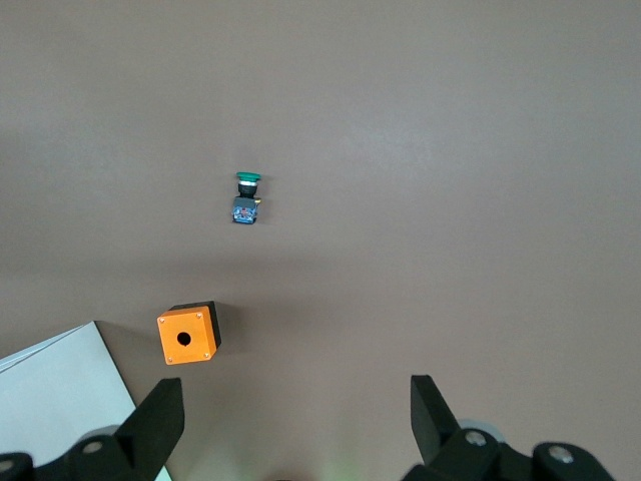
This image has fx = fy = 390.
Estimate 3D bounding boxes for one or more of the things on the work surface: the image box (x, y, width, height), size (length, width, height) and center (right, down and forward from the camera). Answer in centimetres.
1. orange box: [157, 301, 64, 64]; [8.5, 7.9, 6.4]; [-20.5, 14.2, 62.4] cm

